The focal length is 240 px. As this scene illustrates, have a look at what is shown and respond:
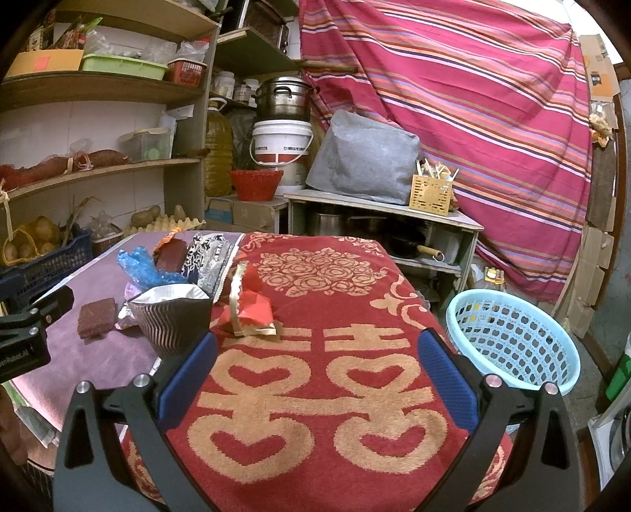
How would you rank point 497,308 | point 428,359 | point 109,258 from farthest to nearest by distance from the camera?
point 109,258, point 497,308, point 428,359

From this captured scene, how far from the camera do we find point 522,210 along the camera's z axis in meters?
0.914

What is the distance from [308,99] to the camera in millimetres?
1006

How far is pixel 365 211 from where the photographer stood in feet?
3.376

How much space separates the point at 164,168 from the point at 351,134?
84.9 cm

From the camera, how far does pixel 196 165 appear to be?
85.2 centimetres

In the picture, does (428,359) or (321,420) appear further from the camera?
(321,420)

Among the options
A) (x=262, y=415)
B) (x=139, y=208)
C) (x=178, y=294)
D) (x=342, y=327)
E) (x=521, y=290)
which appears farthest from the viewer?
(x=521, y=290)

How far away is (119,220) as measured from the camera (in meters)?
0.737

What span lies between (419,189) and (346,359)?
29.60 inches

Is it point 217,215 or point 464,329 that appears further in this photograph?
point 217,215

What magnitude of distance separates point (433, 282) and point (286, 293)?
0.985 m

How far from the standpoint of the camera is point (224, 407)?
0.549ft

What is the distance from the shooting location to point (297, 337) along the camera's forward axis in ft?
0.880

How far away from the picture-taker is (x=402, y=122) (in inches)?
39.79

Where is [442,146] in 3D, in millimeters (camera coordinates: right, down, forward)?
(602, -538, 961)

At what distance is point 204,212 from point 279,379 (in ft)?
2.929

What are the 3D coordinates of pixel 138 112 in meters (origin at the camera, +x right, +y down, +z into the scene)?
(-0.735, -0.606, 0.658)

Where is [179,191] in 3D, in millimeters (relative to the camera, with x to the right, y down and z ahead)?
(-605, -296, 921)

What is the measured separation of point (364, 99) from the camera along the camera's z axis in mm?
1011

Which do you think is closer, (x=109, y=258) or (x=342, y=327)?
(x=342, y=327)

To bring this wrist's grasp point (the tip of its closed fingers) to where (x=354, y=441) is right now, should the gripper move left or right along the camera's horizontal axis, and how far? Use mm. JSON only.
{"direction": "right", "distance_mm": 29}

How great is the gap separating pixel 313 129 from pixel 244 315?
115.3 cm

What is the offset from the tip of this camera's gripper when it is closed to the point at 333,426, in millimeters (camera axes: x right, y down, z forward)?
(13, 99, 32)

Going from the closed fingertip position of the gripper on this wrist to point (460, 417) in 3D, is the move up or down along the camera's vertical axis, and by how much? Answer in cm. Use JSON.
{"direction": "down", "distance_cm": 1.8}

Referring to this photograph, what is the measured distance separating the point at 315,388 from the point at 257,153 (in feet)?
3.667

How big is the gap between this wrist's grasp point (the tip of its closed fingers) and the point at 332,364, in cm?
12.5
